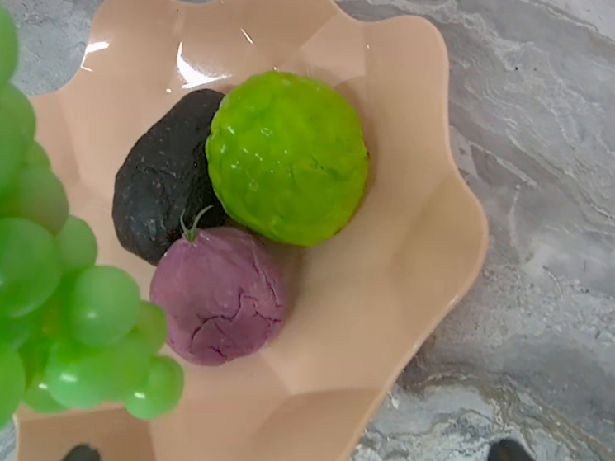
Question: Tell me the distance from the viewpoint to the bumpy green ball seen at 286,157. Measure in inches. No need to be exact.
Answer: approx. 9 in

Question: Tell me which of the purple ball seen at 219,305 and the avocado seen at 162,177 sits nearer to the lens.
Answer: the purple ball

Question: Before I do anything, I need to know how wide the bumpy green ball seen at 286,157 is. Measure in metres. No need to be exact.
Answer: approx. 0.07 m

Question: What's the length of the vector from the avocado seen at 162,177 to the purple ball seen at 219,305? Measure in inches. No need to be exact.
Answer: approx. 3 in

